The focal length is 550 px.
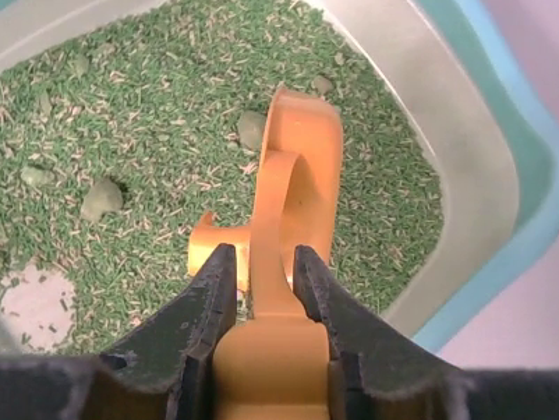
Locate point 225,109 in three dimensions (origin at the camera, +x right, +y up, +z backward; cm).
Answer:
(-4.1, 7.5, -40.5)

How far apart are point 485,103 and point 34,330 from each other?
0.346 meters

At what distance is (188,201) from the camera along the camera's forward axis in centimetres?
39.3

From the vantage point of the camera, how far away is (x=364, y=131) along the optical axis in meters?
0.422

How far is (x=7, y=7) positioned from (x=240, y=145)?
173mm

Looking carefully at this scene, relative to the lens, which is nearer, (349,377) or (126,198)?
(349,377)

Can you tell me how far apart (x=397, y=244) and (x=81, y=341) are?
23.8 centimetres

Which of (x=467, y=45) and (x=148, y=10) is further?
(x=148, y=10)

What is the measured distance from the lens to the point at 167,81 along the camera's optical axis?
40.3cm

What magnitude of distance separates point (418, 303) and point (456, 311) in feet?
0.403

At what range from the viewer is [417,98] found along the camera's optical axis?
0.414m

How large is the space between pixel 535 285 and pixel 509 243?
0.691ft

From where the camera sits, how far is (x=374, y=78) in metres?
0.429

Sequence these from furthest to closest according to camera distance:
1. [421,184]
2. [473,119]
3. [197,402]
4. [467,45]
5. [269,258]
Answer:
[421,184]
[473,119]
[467,45]
[269,258]
[197,402]

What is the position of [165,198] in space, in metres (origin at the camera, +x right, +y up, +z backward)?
(-0.083, 0.008, -0.393)

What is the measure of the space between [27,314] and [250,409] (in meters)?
0.353

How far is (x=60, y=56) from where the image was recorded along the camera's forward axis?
1.250 ft

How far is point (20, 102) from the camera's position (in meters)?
0.376

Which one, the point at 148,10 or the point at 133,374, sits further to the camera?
the point at 148,10

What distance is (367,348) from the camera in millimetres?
93

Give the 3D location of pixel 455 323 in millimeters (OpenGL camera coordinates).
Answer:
(85, -55, -267)

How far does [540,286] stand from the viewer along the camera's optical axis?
0.449 metres

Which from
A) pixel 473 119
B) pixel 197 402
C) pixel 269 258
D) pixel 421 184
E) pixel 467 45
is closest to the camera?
pixel 197 402
